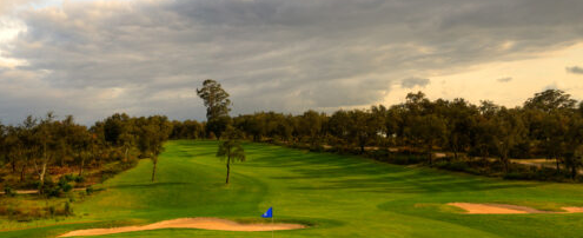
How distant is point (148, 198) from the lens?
6393cm

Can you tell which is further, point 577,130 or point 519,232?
point 577,130

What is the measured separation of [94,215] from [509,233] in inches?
1739

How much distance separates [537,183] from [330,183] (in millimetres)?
30834

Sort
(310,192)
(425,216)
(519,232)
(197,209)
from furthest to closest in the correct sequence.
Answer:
(310,192) → (197,209) → (425,216) → (519,232)

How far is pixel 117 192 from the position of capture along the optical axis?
66.7m

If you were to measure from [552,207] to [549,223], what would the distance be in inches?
569

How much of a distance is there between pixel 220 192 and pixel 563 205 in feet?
136

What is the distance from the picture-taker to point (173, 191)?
67.4 m

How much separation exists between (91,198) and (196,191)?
15.0 metres

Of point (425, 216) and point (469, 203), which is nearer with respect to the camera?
point (425, 216)

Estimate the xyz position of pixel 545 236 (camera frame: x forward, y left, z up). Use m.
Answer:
(32.21, -16.30, -7.67)

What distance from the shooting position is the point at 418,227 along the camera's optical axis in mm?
36491

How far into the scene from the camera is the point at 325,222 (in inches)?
1569

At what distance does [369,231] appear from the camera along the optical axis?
3480cm

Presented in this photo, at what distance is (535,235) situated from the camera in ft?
108

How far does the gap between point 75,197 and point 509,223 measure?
54799 millimetres

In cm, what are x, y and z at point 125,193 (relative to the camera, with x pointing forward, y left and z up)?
(6609, 2493, -1119)

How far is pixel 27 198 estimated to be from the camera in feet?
215

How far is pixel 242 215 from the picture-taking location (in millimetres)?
46189

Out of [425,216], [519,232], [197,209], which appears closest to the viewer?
[519,232]

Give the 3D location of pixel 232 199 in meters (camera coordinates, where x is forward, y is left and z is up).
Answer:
(62.19, 8.39, -11.04)

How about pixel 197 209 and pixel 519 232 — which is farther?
pixel 197 209
